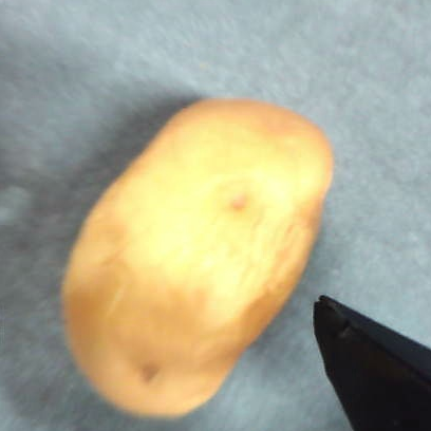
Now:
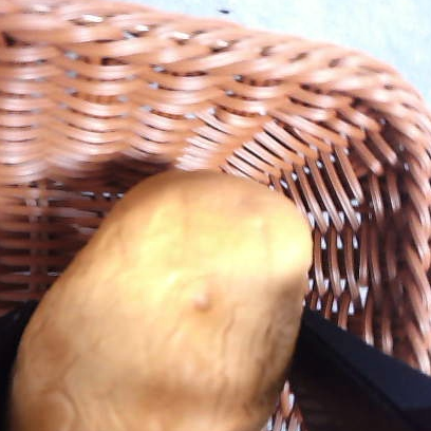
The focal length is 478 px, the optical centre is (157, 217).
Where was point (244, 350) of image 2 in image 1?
moved
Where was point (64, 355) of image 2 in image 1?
moved
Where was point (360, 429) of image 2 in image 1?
on the gripper
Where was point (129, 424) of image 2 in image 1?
moved
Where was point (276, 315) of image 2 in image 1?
moved
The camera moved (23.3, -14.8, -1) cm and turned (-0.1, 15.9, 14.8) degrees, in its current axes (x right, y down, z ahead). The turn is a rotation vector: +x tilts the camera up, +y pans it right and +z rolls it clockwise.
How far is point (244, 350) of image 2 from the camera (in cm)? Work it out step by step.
Match in image 1: it moved, so can't triangulate
Depth ≈ 9.4 cm
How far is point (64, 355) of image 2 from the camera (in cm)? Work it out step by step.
Match in image 1: it moved, so can't triangulate
Depth ≈ 9.0 cm
